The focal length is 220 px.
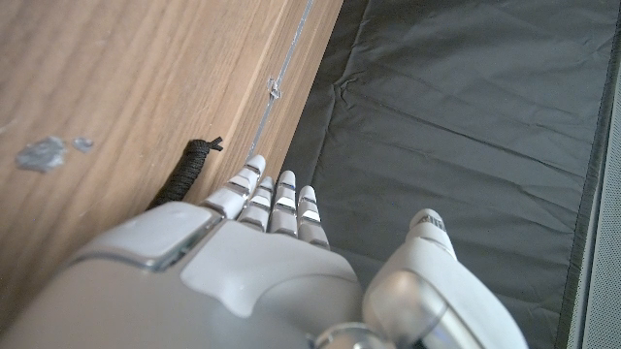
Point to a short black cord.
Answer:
[184,170]

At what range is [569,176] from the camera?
605 mm

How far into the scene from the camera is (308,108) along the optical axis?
0.570 m

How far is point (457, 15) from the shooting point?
2.091 ft

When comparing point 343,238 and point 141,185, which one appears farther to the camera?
point 343,238

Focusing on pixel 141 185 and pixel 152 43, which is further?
pixel 141 185

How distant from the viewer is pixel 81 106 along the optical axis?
0.280ft

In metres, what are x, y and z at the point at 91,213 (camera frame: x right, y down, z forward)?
(-0.108, 0.014, 0.105)

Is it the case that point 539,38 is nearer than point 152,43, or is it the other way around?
point 152,43

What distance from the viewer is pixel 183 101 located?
139 millimetres

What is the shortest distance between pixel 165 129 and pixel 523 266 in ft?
2.714

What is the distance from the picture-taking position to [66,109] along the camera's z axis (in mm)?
81

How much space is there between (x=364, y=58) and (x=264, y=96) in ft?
1.470

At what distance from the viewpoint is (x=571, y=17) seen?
0.651 m

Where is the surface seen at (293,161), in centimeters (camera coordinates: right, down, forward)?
(-5.3, -4.9, 55.2)

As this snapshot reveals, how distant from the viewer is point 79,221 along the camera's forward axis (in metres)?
0.100

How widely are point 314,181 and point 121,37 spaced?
470mm

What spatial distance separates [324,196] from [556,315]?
2.273 ft
